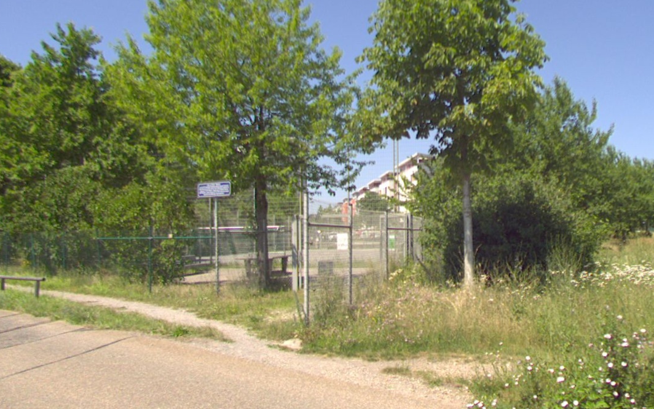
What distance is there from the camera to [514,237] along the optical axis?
13.1 meters

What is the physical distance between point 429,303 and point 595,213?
6.50 m

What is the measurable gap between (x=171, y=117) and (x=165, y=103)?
2.03 feet

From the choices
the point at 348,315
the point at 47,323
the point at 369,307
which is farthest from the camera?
the point at 47,323

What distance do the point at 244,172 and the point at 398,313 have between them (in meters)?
9.14

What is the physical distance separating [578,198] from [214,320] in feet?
29.2

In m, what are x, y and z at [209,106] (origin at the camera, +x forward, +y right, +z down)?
(17.29, -3.16, -2.59)

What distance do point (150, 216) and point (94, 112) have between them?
13657mm

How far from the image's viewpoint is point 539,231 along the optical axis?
12819mm

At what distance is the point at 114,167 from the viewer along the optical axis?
28238 mm

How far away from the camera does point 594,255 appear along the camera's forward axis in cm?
1263

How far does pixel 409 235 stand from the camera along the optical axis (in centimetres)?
1576

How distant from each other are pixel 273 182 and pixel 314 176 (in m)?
1.40

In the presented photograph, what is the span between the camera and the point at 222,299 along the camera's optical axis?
1401 centimetres

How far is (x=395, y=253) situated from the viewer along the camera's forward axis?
46.8 feet

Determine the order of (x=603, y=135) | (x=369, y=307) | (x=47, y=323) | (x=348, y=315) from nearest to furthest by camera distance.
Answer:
(x=348, y=315), (x=369, y=307), (x=47, y=323), (x=603, y=135)

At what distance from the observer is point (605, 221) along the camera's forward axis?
14629 mm

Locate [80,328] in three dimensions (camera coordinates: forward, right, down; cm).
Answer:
(1066, -407, 201)

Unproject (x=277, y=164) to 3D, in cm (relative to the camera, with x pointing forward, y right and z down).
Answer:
(1801, -137, -112)

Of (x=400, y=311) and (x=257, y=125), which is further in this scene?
(x=257, y=125)

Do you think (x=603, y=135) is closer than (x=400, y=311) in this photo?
No

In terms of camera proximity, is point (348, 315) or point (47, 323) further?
point (47, 323)

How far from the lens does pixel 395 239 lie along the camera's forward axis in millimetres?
14361
